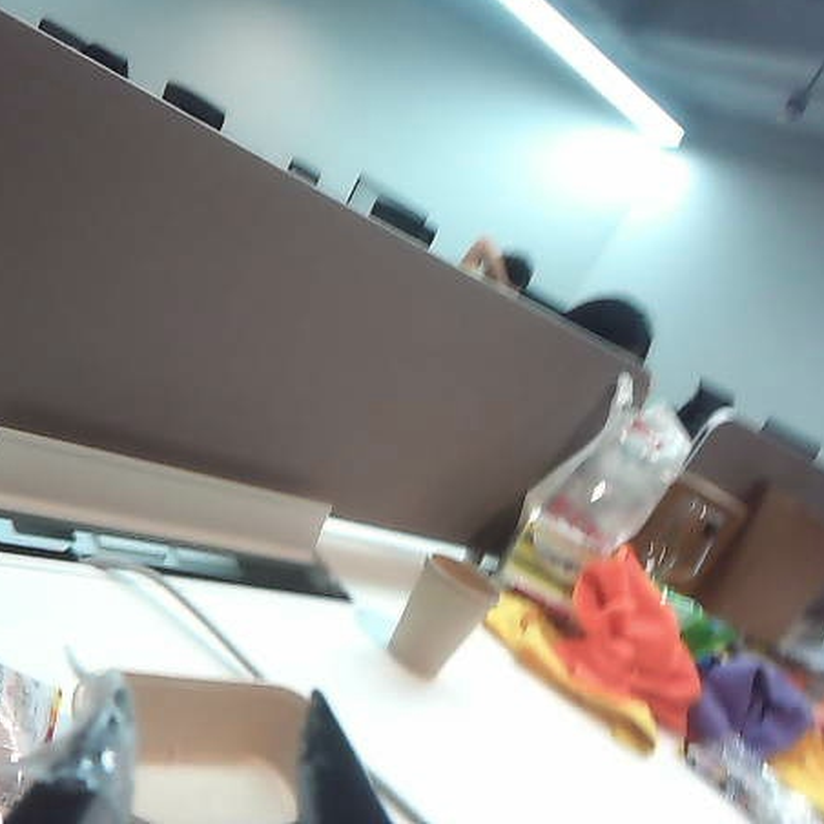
The width across the paper cup at x=453, y=595 works out to 62 mm.
Between the shallow whitish-beige box at x=217, y=741 and the paper cup at x=453, y=595, the nearer to the camera turns out to be the shallow whitish-beige box.
End to end, the paper cup at x=453, y=595 spans about 112 mm.
As the crow flies, the shallow whitish-beige box at x=217, y=741 to the paper cup at x=453, y=595 is 283 mm.
